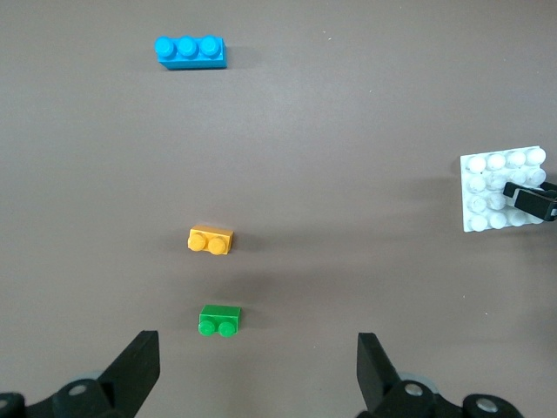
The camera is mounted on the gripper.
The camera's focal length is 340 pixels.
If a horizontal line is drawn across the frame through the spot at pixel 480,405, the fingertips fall above it.
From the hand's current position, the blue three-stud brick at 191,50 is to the left.
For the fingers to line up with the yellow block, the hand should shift 97 mm to the left.
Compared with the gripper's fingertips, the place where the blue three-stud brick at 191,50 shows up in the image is higher.
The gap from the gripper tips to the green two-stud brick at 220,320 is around 407 mm.
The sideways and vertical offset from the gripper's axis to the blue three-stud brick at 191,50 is 117 mm to the left and 262 mm up.
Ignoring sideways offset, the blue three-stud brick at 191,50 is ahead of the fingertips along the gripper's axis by 332 mm.
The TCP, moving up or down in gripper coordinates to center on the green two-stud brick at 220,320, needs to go 144 mm down.
